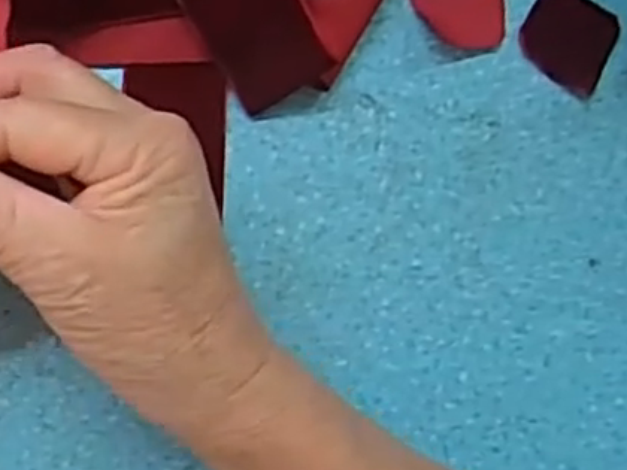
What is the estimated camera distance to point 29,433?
12.63 inches

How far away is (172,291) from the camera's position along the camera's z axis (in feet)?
0.850

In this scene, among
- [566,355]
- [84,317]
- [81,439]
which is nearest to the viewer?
[84,317]

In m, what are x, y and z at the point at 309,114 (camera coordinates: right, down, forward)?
(-0.002, -0.043, 0.357)

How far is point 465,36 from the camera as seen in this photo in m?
0.372

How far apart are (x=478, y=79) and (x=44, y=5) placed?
0.159 metres

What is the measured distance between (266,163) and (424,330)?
8.1 centimetres

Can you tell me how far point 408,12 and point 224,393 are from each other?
0.171m

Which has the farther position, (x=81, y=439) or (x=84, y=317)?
(x=81, y=439)

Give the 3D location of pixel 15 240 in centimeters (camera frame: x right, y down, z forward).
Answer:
(-7.9, 0.2, 25.4)

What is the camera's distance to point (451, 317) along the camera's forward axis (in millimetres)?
356

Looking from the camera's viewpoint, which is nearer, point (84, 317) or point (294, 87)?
point (84, 317)

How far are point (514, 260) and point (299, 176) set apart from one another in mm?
83

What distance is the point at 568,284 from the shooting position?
36.5 cm

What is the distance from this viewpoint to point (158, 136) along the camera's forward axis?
0.862ft

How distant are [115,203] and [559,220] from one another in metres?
0.178

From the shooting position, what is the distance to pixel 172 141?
265 mm

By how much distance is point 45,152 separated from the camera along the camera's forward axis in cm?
26.0

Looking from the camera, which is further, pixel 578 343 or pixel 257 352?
pixel 578 343

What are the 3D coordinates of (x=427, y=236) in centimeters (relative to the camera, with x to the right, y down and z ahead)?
(4.0, 0.1, 35.9)

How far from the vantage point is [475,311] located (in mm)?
358

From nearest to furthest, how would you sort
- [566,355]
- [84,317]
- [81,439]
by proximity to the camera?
[84,317]
[81,439]
[566,355]

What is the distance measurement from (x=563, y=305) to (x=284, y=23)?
141 mm
